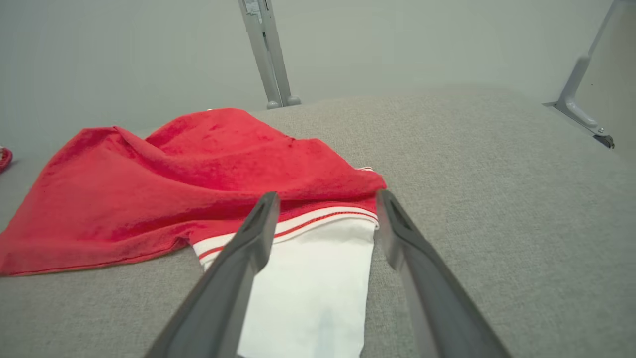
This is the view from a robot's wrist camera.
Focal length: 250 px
### What's the distance to the point at (515,106) from the camera position?
I'd estimate 13.4 in.

### Which is at a greater distance from the camera, the point at (528,196) or the point at (474,290)?
The point at (528,196).

### Tell me how far into the scene the point at (351,192) sits, measured from the camera.
8.6 in.

### How far does the point at (301,310) lie from the point of view of this shot?
The camera is 6.7 in from the point at (301,310).

### camera-to-point at (302,22) minus camera-to-point at (64,240)?
Estimated 14.5 in.

### Let me check the distance from the point at (528,196) to the point at (351,192).
roughly 6.5 in

### What distance separates the point at (301,310) from the point at (474,290)?
Around 4.8 in, point to point.

### Please determine how far apart the point at (515,106) and the point at (302,22) are.
It comes to 19.4 in.

